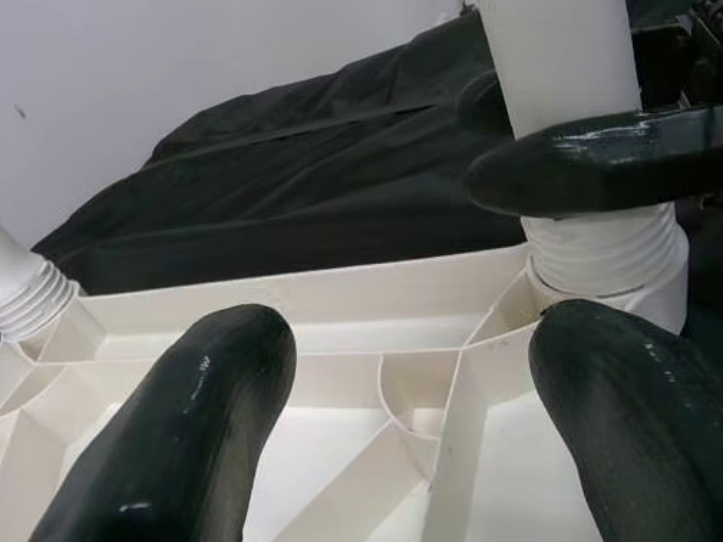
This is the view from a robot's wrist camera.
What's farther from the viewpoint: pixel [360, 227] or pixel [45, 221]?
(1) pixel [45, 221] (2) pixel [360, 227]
1
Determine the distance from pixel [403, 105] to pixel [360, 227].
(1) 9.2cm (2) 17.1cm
2
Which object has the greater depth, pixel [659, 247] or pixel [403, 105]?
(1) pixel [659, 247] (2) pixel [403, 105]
2
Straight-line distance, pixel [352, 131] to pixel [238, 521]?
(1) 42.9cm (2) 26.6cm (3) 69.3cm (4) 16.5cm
1
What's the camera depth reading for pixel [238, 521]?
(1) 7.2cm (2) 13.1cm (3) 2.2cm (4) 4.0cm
1
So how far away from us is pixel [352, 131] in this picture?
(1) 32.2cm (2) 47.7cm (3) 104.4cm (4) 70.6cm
2
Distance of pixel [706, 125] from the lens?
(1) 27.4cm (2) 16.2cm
2
